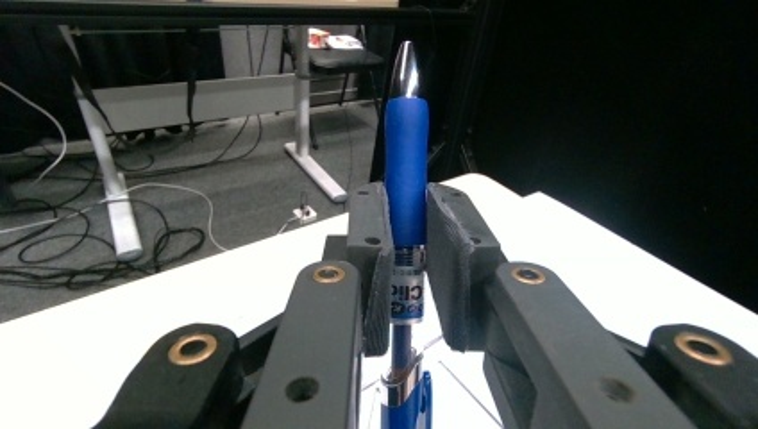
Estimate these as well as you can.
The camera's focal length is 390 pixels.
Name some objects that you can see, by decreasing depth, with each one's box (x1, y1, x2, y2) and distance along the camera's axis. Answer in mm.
- black chair: [279, 25, 384, 148]; 1666 mm
- black cable: [123, 68, 172, 84]; 1545 mm
- white power strip: [293, 206, 316, 225]; 1462 mm

